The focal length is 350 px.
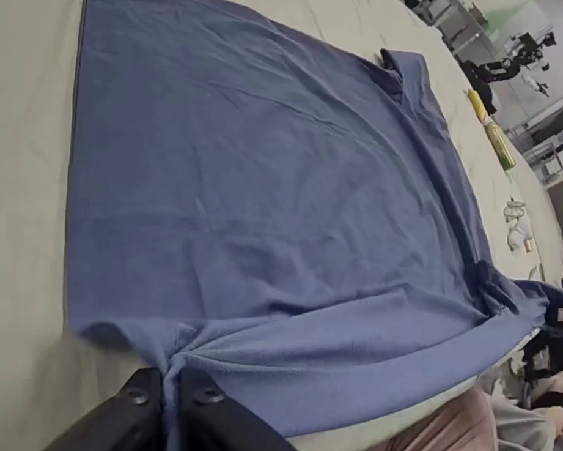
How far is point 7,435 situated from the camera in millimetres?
115

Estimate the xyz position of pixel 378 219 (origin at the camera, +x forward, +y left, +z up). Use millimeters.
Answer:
(286, -81, 5)

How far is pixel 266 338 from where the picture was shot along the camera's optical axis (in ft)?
0.731

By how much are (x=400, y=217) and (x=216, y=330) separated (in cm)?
20.2

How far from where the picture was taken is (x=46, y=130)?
0.602 ft

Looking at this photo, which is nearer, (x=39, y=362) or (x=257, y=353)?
(x=39, y=362)

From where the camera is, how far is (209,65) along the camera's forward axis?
0.981 feet

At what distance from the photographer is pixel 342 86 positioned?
0.437 metres

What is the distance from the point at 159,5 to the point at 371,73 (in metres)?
0.348

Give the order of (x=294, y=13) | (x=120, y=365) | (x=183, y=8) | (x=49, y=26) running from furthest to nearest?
(x=294, y=13)
(x=183, y=8)
(x=49, y=26)
(x=120, y=365)

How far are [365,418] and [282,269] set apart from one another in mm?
153

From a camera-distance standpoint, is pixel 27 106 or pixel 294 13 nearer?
pixel 27 106

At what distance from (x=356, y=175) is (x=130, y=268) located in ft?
0.657

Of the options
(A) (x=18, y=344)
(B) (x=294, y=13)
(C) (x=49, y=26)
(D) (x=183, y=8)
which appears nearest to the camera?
(A) (x=18, y=344)

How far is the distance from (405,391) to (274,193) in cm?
21.3

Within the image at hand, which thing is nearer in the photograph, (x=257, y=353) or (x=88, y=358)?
(x=88, y=358)

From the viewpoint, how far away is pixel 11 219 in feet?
0.501

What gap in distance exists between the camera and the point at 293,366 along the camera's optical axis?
0.760 ft

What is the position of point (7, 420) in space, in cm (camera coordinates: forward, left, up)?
(11.8, 13.0, -10.4)

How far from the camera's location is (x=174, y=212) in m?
0.218

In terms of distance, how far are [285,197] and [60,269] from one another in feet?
0.504

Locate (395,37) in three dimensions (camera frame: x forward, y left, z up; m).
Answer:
(0.774, -0.314, 0.451)

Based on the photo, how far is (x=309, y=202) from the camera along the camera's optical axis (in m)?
0.239
